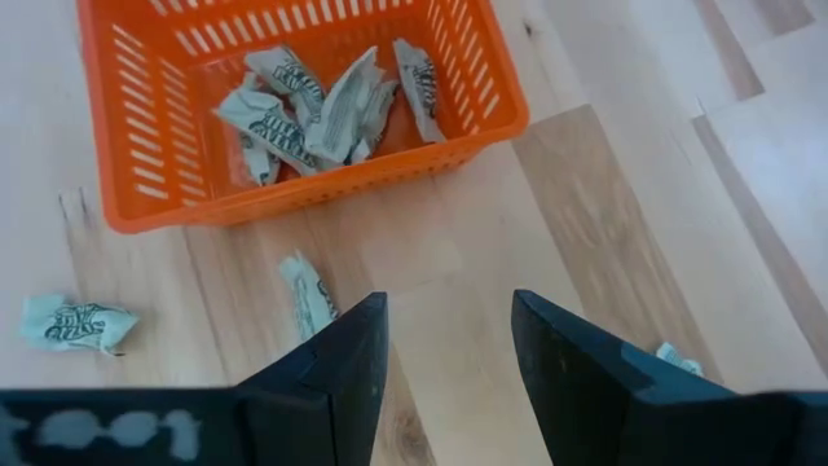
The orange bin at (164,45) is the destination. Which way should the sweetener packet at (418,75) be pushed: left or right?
left
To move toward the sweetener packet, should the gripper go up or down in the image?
up
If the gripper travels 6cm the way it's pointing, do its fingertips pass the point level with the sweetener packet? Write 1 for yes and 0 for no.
0
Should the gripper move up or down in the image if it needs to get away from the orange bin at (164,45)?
down
